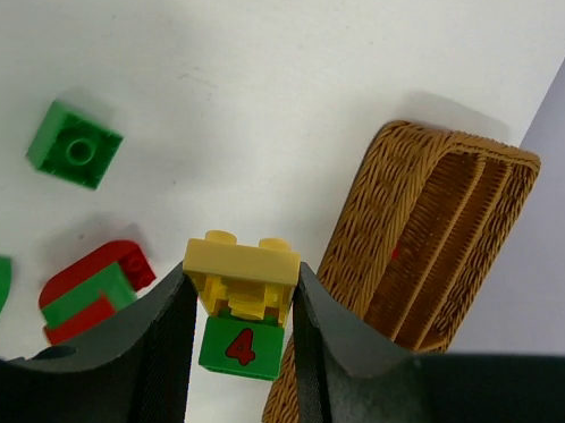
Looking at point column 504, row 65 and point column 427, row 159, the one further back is point column 504, row 65.
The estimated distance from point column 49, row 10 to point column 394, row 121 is 0.29 m.
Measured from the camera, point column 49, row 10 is 0.19 m away.
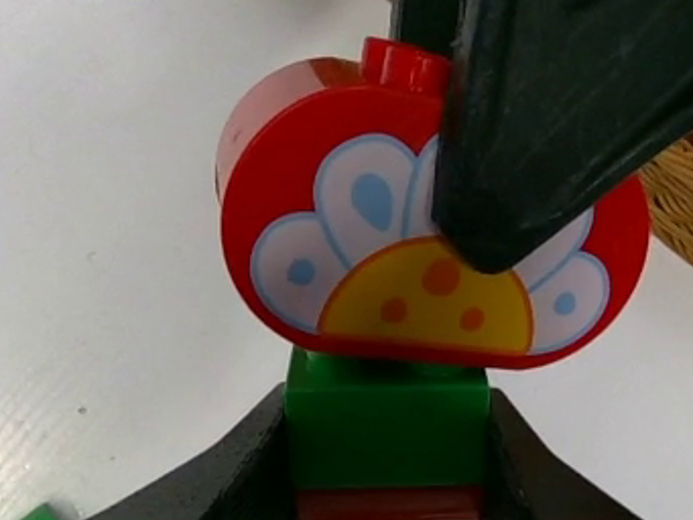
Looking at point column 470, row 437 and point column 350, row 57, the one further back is point column 350, row 57.
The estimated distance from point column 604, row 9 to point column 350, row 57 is 0.30 m.
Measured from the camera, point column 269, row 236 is 0.11 m away.
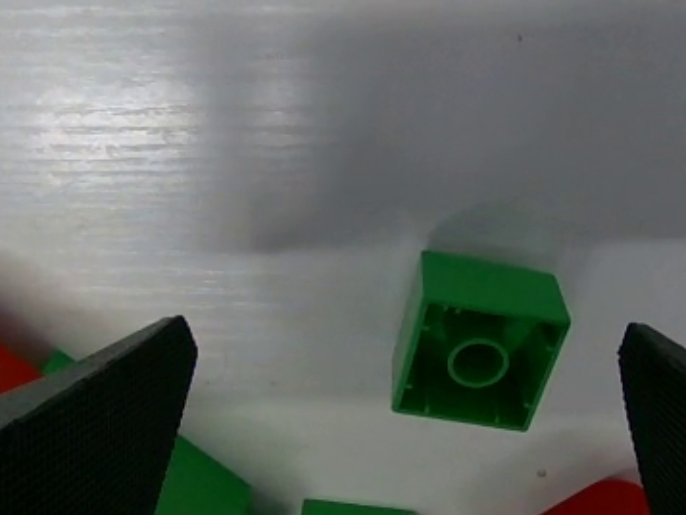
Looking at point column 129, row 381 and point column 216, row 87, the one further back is point column 216, row 87.
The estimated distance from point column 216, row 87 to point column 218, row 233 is 0.03 m.
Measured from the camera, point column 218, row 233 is 0.17 m away.
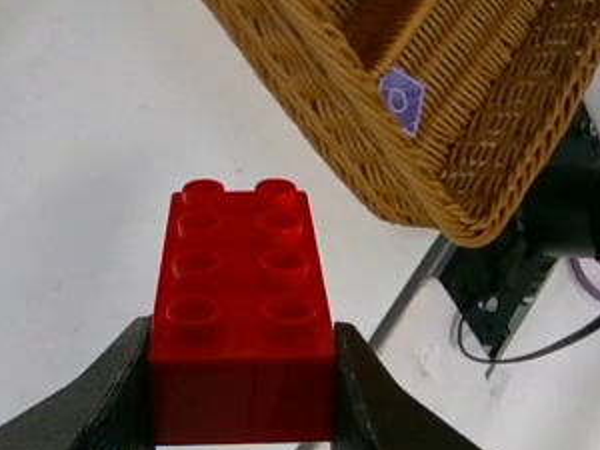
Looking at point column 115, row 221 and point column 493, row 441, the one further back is point column 493, row 441.
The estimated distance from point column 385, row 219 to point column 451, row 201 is 0.05 m.
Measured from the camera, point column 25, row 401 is 0.33 m away.
